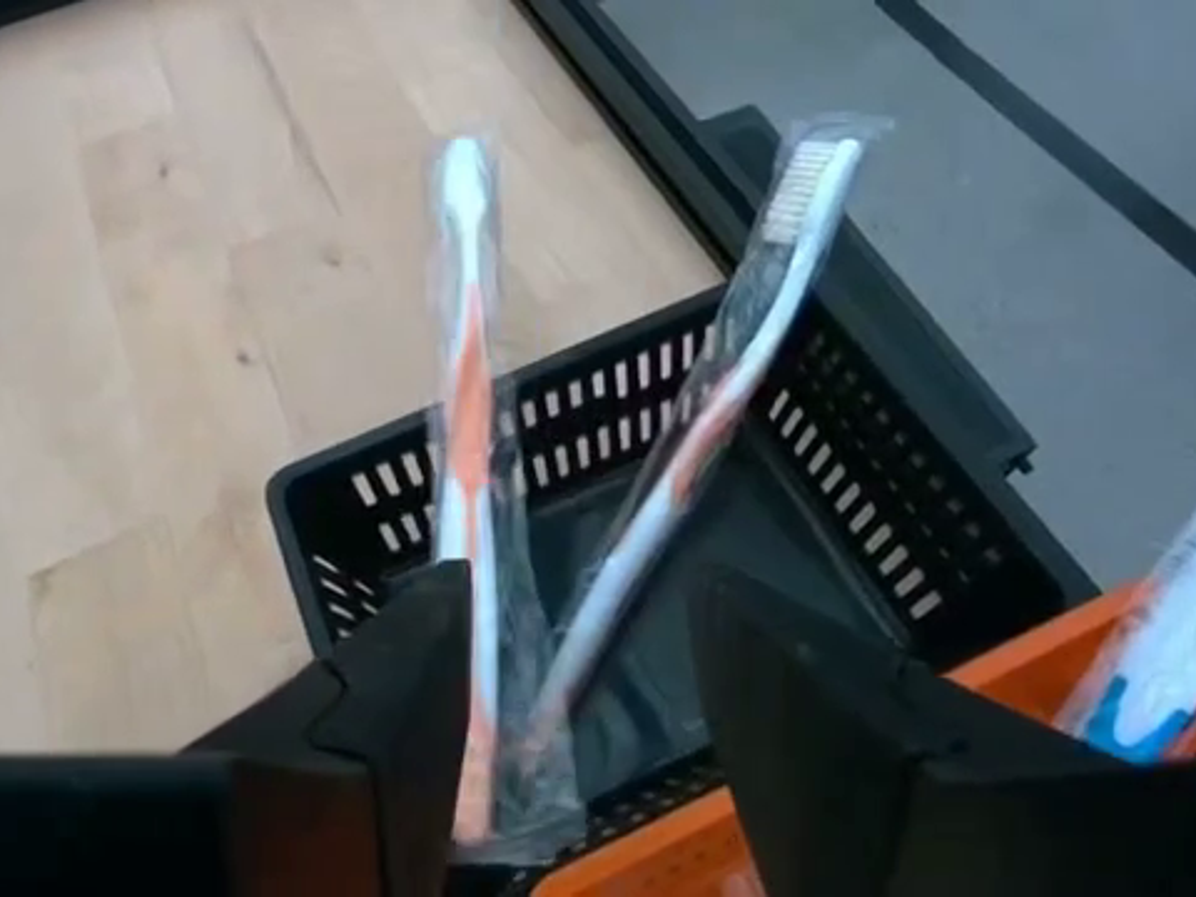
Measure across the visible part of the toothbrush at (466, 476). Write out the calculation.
Physical span ≈ 16.9 cm
Edges: (462, 138), (471, 843)
Span in pixels = √((471 − 462)² + (843 − 138)²) = 705 px
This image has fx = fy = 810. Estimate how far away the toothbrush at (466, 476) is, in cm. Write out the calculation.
Depth = focal length × physical span / span in pixels = 810 × 16.9 / 705 = 19.4 cm
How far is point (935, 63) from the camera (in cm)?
154.1
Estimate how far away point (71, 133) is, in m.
0.36
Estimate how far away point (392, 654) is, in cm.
7.6
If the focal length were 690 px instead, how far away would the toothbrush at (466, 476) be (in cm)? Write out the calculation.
Depth = focal length × physical span / span in pixels = 690 × 16.9 / 705 = 16.5 cm
